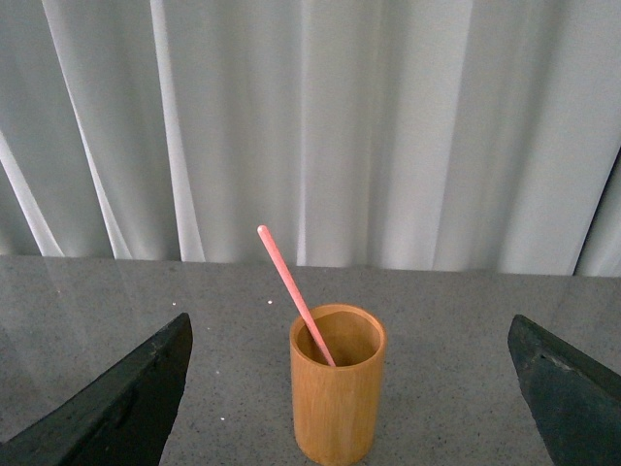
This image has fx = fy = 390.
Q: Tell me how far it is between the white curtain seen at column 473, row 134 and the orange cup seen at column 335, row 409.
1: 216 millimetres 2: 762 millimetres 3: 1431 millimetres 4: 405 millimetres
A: 4: 405 millimetres
